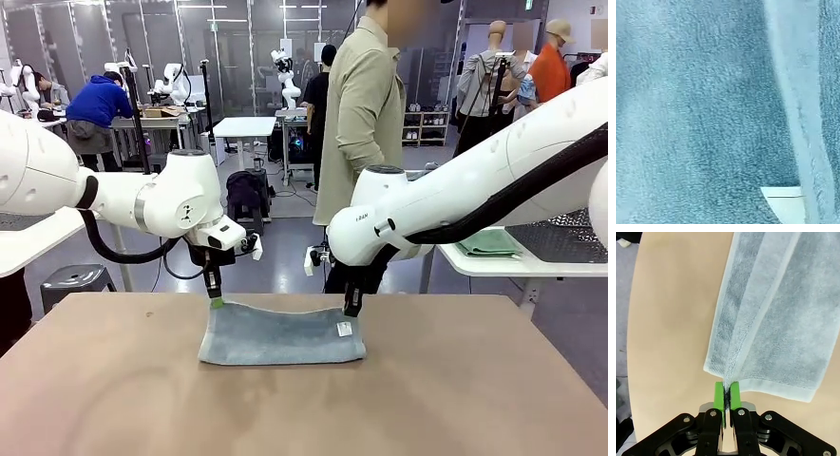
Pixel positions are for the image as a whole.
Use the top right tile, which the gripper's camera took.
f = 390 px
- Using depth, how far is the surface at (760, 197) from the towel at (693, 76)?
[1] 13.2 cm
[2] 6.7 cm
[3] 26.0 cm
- 2
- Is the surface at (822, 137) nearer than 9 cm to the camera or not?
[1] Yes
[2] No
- 2
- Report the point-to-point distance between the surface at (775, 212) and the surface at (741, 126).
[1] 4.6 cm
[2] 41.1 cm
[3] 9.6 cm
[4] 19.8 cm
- 1
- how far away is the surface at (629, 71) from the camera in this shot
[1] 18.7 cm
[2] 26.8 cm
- 1
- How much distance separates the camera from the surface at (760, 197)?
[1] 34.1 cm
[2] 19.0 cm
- 2
